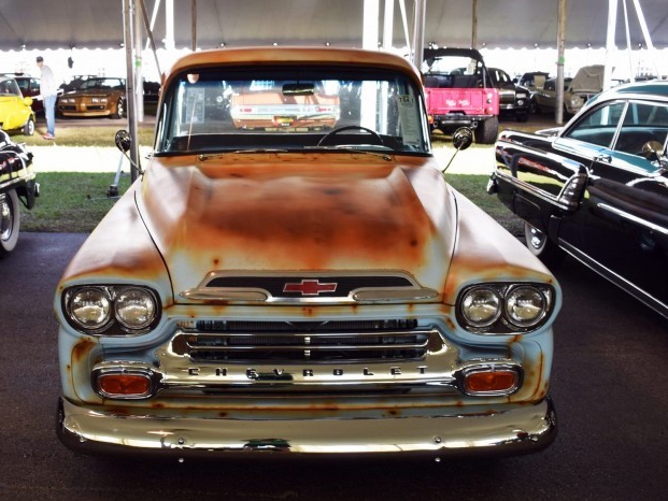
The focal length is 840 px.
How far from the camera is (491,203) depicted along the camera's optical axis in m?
9.95

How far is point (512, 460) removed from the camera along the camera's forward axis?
352 centimetres

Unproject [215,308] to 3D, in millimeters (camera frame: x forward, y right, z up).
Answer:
(2777, -394, -191)

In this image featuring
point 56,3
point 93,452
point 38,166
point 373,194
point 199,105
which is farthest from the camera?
point 56,3

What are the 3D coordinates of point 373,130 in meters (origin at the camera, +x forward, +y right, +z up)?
(4.21, 0.20, 0.60)

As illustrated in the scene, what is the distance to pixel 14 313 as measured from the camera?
18.3ft

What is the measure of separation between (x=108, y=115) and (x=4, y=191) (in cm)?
1884

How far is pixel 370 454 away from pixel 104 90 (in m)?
23.7

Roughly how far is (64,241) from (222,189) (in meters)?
4.84

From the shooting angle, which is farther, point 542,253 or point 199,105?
point 542,253

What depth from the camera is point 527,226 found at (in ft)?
24.1

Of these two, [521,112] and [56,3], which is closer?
[521,112]

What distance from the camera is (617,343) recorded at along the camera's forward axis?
17.0 feet

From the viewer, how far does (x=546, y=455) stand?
3590 mm

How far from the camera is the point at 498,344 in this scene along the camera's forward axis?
289cm

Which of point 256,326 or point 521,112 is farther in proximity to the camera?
point 521,112

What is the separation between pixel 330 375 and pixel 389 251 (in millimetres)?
482

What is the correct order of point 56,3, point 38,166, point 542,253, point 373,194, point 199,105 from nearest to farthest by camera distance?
point 373,194, point 199,105, point 542,253, point 38,166, point 56,3

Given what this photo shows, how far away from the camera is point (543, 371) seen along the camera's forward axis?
2925 mm

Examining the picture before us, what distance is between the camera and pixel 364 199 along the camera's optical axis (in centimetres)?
334

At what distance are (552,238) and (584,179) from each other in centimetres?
68

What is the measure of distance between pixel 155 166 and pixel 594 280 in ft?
13.3

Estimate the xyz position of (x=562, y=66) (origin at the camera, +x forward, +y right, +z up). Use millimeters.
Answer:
(23533, 6397, 5176)
